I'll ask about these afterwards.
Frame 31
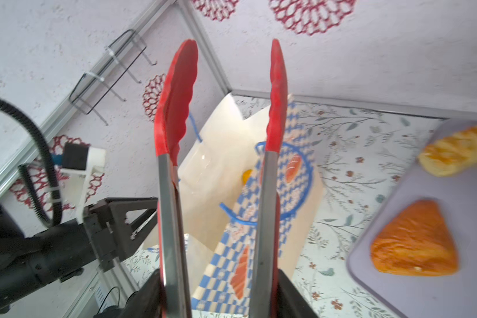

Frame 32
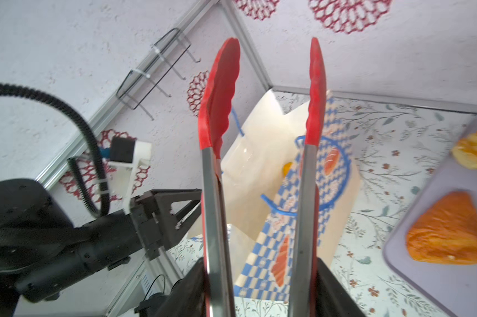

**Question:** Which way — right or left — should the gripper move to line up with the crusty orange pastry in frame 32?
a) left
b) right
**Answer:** b)

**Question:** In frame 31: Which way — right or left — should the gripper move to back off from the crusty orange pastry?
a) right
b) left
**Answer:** b)

